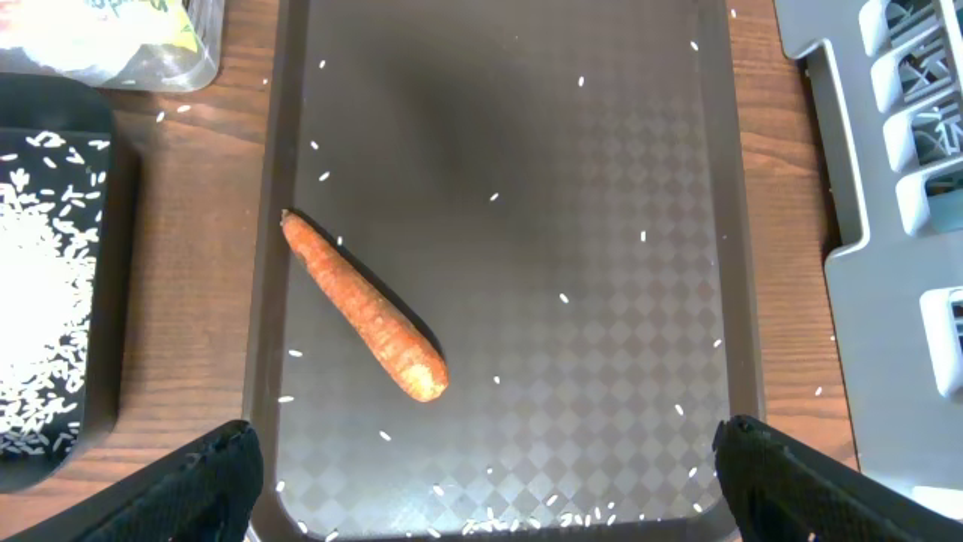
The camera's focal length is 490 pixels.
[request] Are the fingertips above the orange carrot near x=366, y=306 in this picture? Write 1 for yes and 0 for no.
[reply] 0.
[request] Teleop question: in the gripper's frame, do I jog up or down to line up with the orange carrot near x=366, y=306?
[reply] It's down in the gripper's frame.
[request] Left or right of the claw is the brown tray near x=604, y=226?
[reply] Right, I think.
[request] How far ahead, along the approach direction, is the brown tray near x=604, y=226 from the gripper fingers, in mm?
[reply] 225 millimetres more.
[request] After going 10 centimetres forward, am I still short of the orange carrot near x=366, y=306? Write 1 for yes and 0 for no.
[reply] 1
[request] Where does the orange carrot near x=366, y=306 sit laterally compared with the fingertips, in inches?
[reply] Maybe 2.4 inches to the left.
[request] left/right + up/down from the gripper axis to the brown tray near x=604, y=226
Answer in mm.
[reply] Shift 77 millimetres to the right and 40 millimetres down.
